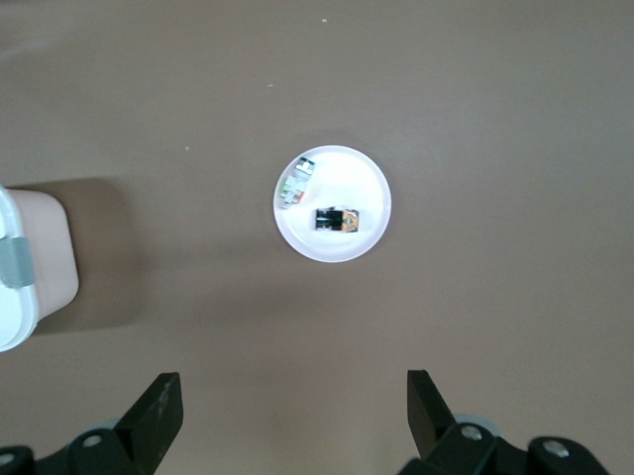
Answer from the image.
Find the distance between point (124,302) and point (512,125). (Unit: cm) Leave out the unit.
=> 70.3
In three-dimensional space, how far apart are point (17,22) and point (309,249), in cm? Leave out the unit.
=> 58.6
Judging from the image, how far is point (419,296) from point (543,191), in cm? Leave out the unit.
=> 25.9
Would you say point (19,408) lies more than 40 cm from where the camera is? Yes or no?
=> Yes.
How far is point (309,249) from me, looking through this camera, in cm? Leave out the unit.
=> 62.5
Is point (419,296) at less than 100 cm from the camera? Yes or no?
=> Yes.
From this vantage point, how far off is point (17,22), in cm? Leave out the unit.
=> 60.3
